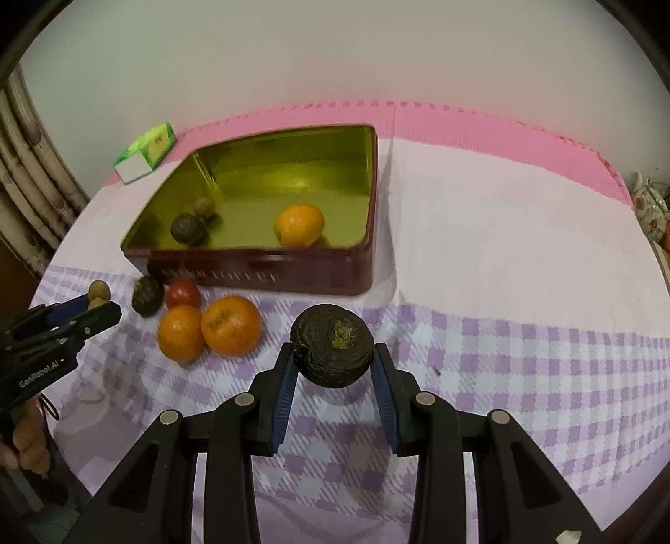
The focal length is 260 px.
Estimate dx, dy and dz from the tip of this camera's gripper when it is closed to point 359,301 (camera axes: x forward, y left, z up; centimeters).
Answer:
(5.4, -1.7, 2.5)

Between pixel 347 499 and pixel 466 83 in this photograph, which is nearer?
pixel 347 499

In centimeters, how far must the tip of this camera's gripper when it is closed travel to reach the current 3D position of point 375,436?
5.8

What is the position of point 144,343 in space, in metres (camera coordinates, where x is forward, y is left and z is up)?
(0.185, 0.172, -0.053)

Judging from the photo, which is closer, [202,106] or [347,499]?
[347,499]

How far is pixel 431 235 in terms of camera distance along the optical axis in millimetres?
205

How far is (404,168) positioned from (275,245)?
0.17m

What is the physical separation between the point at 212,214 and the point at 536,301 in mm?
322

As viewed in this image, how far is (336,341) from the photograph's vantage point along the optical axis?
110mm

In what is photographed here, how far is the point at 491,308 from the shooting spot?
0.539 feet

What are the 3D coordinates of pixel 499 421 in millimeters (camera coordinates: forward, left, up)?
(61, -53, -43)

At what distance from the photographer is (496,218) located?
20.9 centimetres

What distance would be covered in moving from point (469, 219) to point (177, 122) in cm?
65.6

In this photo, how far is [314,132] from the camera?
24.7 cm

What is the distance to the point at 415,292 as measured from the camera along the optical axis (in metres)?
0.18

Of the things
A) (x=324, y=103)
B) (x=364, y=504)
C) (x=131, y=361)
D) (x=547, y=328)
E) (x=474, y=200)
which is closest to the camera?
(x=364, y=504)

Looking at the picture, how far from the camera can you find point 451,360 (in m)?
0.15

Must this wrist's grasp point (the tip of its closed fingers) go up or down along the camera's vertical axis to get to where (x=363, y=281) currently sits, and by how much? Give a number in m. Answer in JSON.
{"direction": "up", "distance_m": 0.039}

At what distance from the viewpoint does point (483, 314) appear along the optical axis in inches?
6.41

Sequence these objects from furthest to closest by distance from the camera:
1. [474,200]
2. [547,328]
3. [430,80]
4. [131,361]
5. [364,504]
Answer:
[430,80]
[474,200]
[131,361]
[547,328]
[364,504]

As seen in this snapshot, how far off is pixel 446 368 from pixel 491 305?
0.06 metres

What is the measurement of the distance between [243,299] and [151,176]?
41.7 cm

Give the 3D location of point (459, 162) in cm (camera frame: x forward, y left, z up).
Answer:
(26.2, -15.5, 15.0)

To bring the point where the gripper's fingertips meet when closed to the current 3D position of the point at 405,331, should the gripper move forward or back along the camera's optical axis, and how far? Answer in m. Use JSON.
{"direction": "forward", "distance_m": 0.027}

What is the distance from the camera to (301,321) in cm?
11.5

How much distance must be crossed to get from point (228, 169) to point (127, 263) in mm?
181

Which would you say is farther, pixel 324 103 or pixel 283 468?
pixel 324 103
